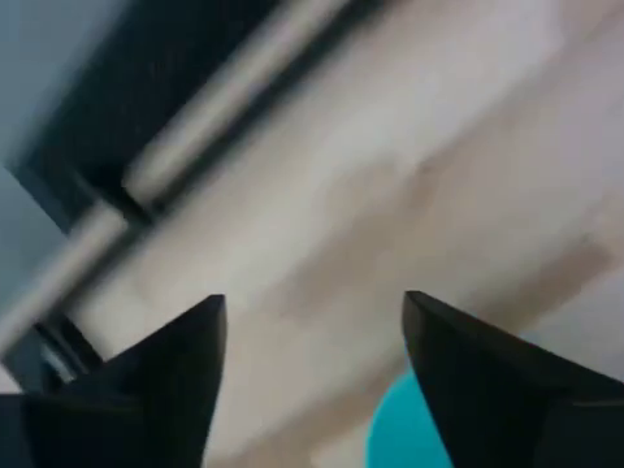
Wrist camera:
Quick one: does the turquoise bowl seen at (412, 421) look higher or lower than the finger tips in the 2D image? lower
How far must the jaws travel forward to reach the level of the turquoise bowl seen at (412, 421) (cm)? 12.4cm
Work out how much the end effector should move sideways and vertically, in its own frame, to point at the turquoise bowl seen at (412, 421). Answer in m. 0.082m to the right and 0.154m down
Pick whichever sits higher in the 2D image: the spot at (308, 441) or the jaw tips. the jaw tips
